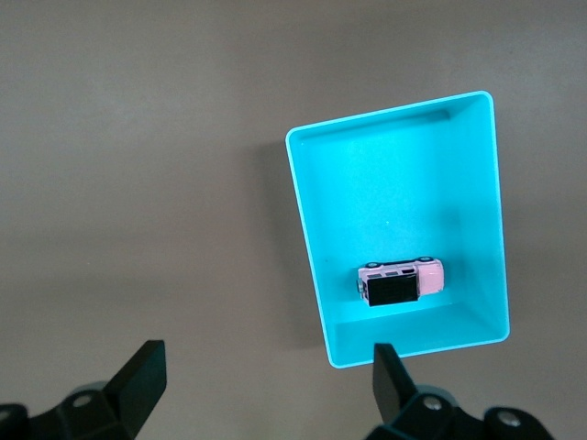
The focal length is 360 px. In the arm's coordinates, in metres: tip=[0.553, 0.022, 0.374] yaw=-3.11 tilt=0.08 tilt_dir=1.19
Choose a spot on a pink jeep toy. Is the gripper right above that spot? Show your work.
Pink jeep toy: at (398, 281)
Spot straight below the gripper: (293, 214)
Error right in the picture: about 0.144 m
Error up in the picture: about -0.086 m
Picture right, in the arm's axes = (cos(yaw), sin(yaw)) = (cos(-3.11), sin(-3.11)) = (-1.000, -0.032)
Picture up, in the arm's axes = (-sin(yaw), cos(yaw)) = (0.032, -1.000)
Move = error right * picture right + error up * picture up = 0.144 * (-1.000, -0.032) + (-0.086) * (0.032, -1.000) = (-0.147, 0.081) m
Target = tip + move = (0.553, 0.022) + (-0.147, 0.081) = (0.406, 0.103) m
Length of the move = sqrt((-0.147)^2 + 0.081^2) = 0.168 m
Lined up (within 0.02 m)? 0.168 >= 0.02, so no
